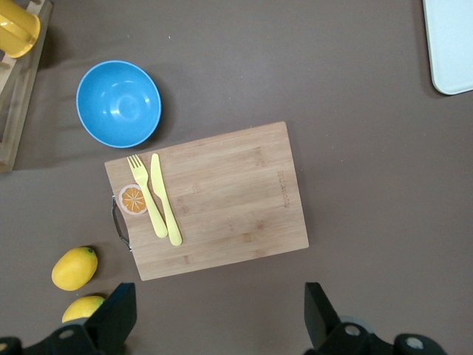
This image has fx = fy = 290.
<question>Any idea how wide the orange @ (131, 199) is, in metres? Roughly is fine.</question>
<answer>0.04</answer>
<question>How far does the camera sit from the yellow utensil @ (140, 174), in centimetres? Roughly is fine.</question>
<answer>51</answer>
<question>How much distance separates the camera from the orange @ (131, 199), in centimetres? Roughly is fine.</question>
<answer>52</answer>
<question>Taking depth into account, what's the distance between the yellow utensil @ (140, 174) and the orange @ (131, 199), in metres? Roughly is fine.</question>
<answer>0.05</answer>
